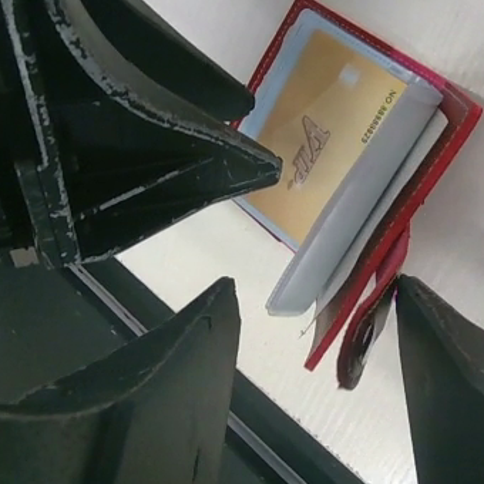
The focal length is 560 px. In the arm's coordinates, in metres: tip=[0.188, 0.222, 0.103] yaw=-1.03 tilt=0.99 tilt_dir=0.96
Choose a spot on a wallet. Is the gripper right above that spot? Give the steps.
Wallet: at (383, 251)
Spot straight below the gripper: (364, 279)
Gap right in the image ~ 0.007 m
Gap up in the image ~ 0.009 m
Image right, in the arm's axes = (cos(yaw), sin(yaw)) = (cos(-1.03), sin(-1.03)) = (0.515, -0.857)
Image up, in the arm's axes = (-sin(yaw), cos(yaw)) = (0.857, 0.515)
Move = gap right * image right + gap up * image up = 0.007 * (0.515, -0.857) + 0.009 * (0.857, 0.515) = (0.011, -0.001) m
Target = tip + move = (0.188, 0.222) + (0.011, -0.001) = (0.199, 0.221) m
Distance to move = sqrt(0.011**2 + (-0.001)**2) = 0.011 m
Lined up (within 0.02 m)? 0.011 < 0.02, so yes
